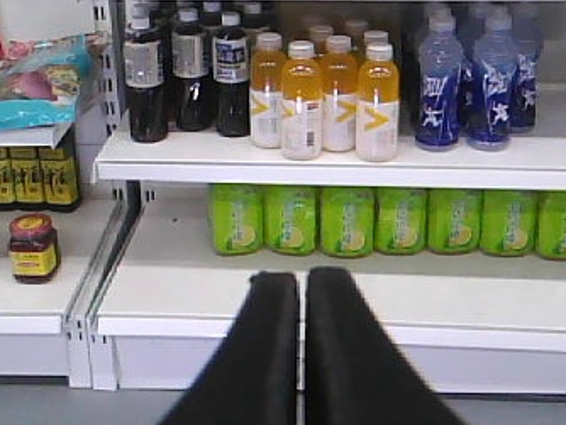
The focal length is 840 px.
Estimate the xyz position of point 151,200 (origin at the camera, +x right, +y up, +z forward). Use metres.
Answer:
(-0.274, 0.025, 1.752)

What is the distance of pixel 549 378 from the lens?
143.3 cm

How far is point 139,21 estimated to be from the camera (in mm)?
1362

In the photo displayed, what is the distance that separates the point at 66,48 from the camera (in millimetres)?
1549

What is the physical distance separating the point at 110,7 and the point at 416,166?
25.35 inches

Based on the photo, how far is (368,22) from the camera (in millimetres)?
1377

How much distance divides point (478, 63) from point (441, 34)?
0.253 ft

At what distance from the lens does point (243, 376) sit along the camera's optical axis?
0.090 m

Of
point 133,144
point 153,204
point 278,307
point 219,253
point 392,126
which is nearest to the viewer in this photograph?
point 278,307

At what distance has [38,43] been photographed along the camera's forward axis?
1619 mm

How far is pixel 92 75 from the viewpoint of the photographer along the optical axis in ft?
4.958

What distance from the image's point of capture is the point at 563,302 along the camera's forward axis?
1.451 m

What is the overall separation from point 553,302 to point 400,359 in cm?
143.8

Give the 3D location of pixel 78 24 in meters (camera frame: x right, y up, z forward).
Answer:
(-0.396, 0.364, 1.602)

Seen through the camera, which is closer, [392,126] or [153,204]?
[392,126]

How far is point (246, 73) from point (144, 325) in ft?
1.501

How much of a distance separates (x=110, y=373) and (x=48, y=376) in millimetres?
117

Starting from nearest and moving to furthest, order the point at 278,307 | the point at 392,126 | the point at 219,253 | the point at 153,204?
the point at 278,307 < the point at 392,126 < the point at 219,253 < the point at 153,204

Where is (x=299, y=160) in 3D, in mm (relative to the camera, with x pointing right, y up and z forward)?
(25, 85, 1351)

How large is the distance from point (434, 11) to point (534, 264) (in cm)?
52.3

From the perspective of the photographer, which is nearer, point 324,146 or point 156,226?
point 324,146

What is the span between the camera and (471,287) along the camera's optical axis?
4.898 ft
